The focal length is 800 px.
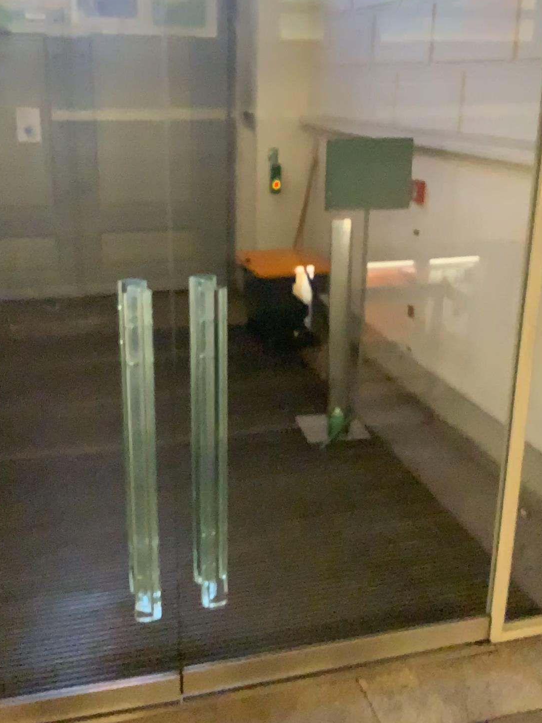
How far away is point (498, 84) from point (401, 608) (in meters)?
2.70

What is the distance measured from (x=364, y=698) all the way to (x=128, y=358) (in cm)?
151

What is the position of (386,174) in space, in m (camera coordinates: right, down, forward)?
(0.66, -1.06, 4.53)

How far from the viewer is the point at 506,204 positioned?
428cm

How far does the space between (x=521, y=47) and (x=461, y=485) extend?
2310 millimetres

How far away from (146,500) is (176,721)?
804 mm

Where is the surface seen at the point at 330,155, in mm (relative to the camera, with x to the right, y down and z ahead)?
(348, -1202, 4647)

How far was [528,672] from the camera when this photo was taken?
10.3 feet

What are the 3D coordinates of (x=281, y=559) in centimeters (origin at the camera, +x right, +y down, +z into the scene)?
(5, 92, 379)

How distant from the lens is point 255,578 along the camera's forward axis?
143 inches

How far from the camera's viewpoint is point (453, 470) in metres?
4.62

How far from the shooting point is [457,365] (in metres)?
4.90

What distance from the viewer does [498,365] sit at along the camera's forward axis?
453 centimetres

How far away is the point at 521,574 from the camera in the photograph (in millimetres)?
3701

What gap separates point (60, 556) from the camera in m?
3.78

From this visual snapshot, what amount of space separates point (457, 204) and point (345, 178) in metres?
0.72

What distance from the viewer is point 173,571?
2.85 m
